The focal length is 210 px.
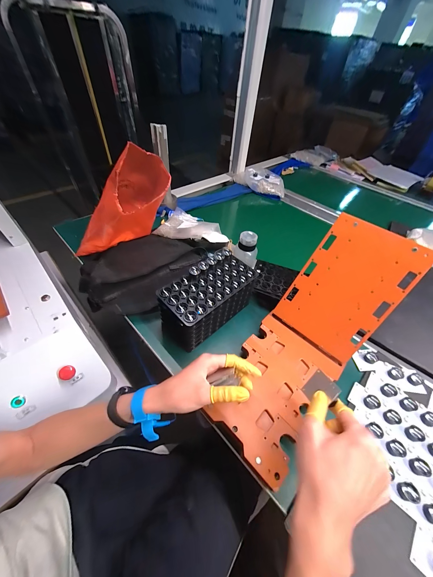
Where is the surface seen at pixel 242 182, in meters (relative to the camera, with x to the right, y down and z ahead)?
(0.122, -0.501, 0.973)

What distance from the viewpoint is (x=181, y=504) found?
374 mm

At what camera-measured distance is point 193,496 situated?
38.0 centimetres

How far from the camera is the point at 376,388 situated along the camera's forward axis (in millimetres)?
396

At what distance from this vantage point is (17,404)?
404mm

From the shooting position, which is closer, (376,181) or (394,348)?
(394,348)

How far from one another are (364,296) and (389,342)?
18.8cm

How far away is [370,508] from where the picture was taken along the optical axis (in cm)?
20.2

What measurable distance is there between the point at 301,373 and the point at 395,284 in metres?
0.22

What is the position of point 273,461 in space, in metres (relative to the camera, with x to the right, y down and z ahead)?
(0.081, 0.245, 0.293)

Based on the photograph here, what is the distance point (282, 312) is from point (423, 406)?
29.5 cm

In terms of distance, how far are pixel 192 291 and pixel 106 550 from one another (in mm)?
446

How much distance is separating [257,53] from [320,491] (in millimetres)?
1169

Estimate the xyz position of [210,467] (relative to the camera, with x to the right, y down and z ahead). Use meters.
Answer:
(-0.013, 0.356, 0.410)

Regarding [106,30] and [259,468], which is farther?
[106,30]

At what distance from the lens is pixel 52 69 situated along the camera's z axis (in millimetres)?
1367

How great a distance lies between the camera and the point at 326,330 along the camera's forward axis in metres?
0.40

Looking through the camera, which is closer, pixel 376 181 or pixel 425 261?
pixel 425 261

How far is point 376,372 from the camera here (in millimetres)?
414

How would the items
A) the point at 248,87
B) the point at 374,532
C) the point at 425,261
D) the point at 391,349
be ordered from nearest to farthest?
the point at 374,532, the point at 425,261, the point at 391,349, the point at 248,87

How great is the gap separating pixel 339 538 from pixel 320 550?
1.9 cm

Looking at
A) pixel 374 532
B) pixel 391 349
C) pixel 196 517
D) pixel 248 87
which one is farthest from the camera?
pixel 248 87

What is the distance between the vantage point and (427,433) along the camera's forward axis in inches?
13.78
